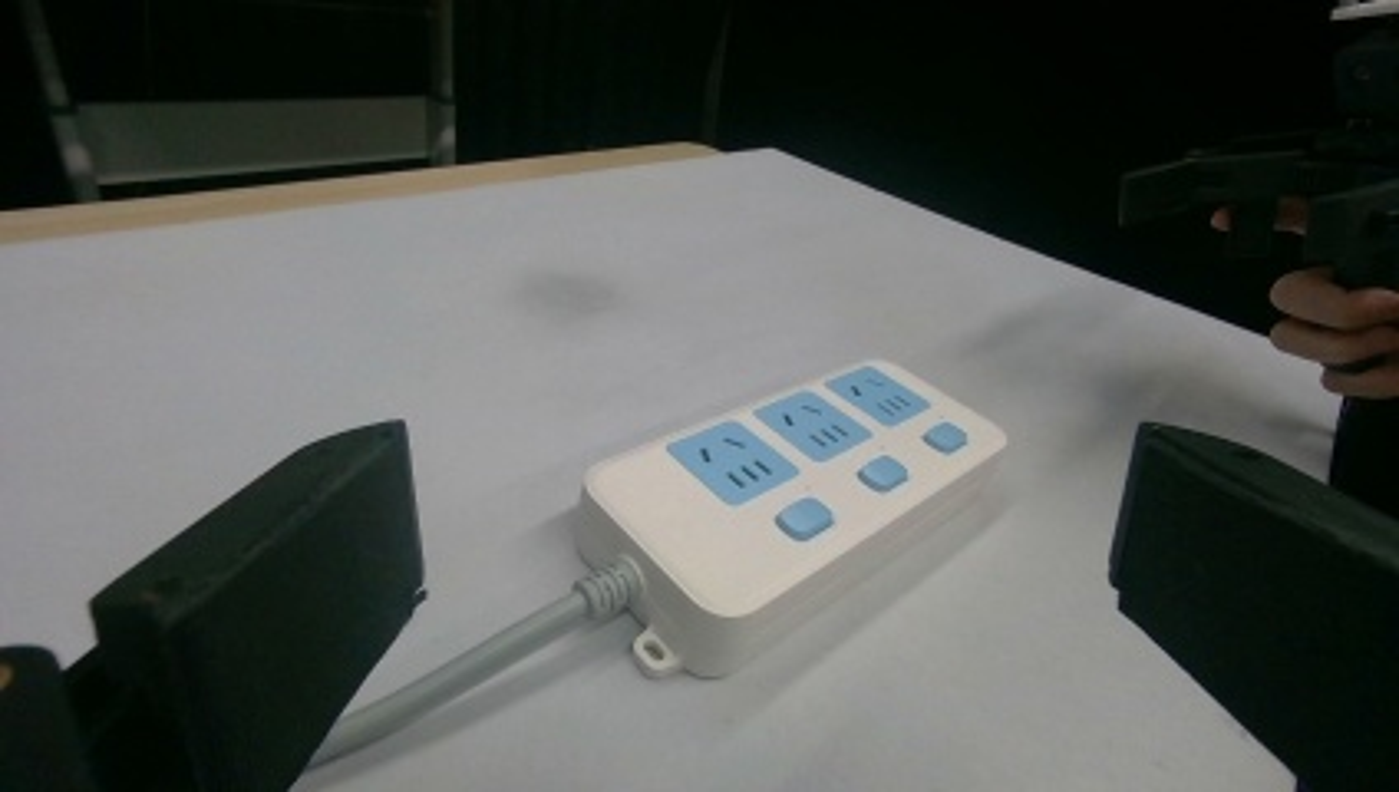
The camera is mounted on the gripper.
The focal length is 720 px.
Input: So if the blue button at column 803, row 519 were to go to where the power strip at column 760, row 506 is, what's that move in the camera's left/right, up/down and forward/back?
Output: Left: 1.3 centimetres, up: 0.3 centimetres, forward: 0.5 centimetres.
Input: Is the width of the power strip greater than 4.6 centimetres?
Options: Yes | No
Output: Yes
